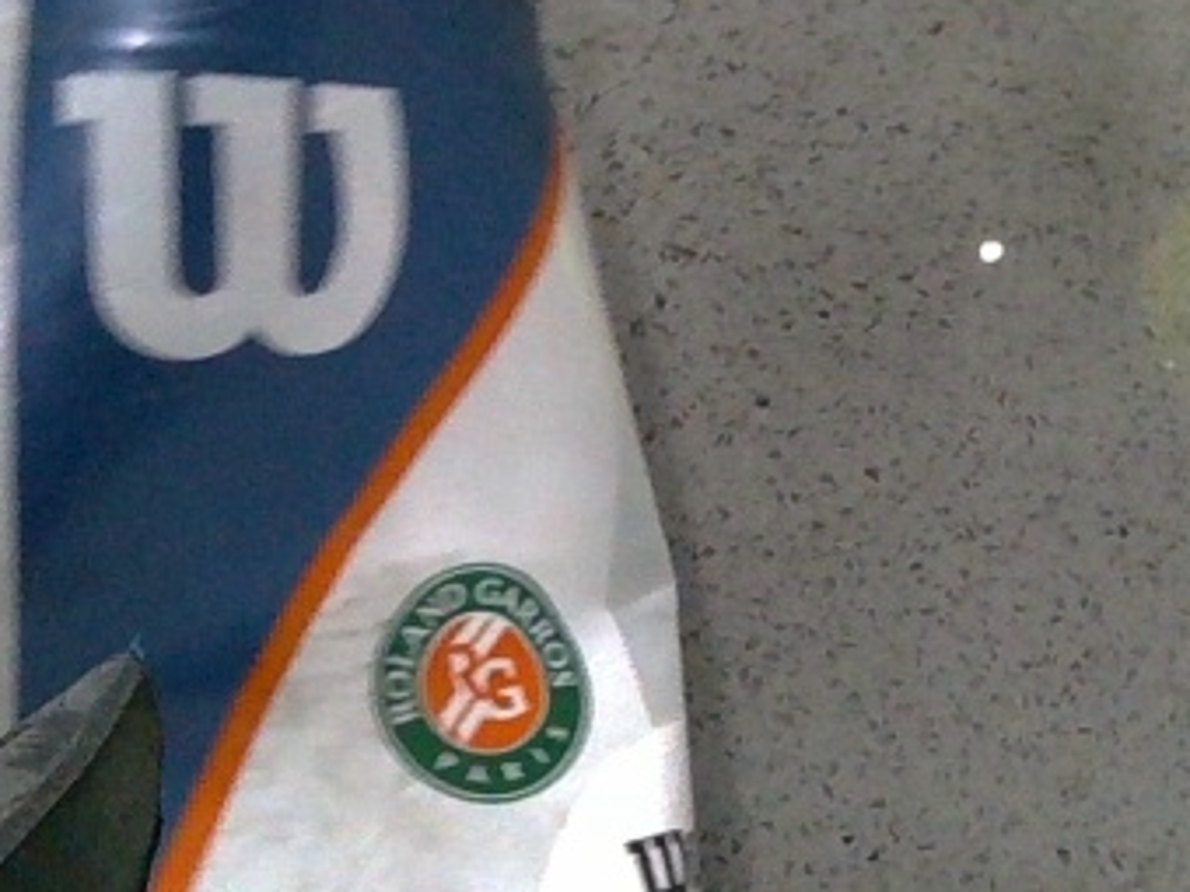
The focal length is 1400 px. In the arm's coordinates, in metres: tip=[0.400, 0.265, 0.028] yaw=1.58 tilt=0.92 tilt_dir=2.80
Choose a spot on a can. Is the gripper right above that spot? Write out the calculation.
Can: pixel (278, 585)
Going straight down, the gripper lands at: (418, 756)
Offset right in the picture ≈ -0.019 m
Offset up in the picture ≈ 0.017 m
Picture right, in the arm's axes = (cos(yaw), sin(yaw)) = (cos(1.58), sin(1.58)) = (-0.009, 1.000)
Picture up, in the arm's axes = (-sin(yaw), cos(yaw)) = (-1.000, -0.009)
Move = offset right × picture right + offset up × picture up = -0.019 × (-0.009, 1.000) + 0.017 × (-1.000, -0.009) = (-0.017, -0.019) m
Target = tip + move = (0.400, 0.265) + (-0.017, -0.019) = (0.383, 0.246) m
Distance to move = √((-0.017)² + (-0.019)²) = 0.025 m
Lined up (within 0.02 m)? 0.025 ≥ 0.02, so no
